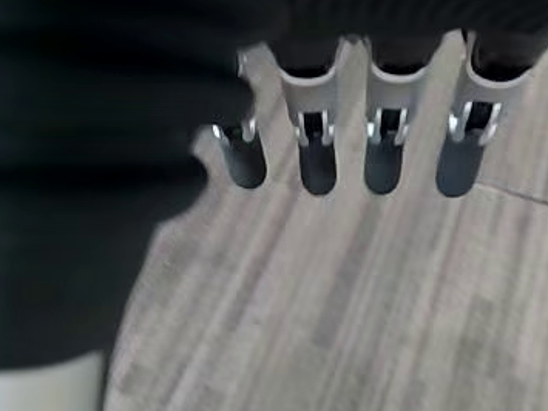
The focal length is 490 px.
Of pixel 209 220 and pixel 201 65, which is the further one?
pixel 209 220

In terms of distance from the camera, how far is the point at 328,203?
26.38 inches

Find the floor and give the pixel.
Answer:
(536, 376)

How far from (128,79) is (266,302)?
0.552 meters

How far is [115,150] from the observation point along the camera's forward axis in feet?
0.210

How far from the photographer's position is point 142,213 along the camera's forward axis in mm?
68

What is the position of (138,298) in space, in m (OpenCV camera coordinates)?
(-0.163, 0.114, 0.593)

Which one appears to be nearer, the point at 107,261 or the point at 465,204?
the point at 107,261

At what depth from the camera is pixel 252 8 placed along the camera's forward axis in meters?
0.066

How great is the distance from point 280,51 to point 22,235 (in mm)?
93

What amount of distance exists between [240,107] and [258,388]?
52.3 centimetres

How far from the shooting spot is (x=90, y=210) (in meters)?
0.064

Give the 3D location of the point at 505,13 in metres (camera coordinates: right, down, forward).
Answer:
(0.037, -0.031, 0.081)

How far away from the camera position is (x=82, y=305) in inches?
2.73

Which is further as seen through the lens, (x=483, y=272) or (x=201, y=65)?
(x=483, y=272)

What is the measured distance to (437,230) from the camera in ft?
2.141

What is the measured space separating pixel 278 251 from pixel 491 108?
1.677ft

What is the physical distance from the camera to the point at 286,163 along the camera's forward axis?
0.701m
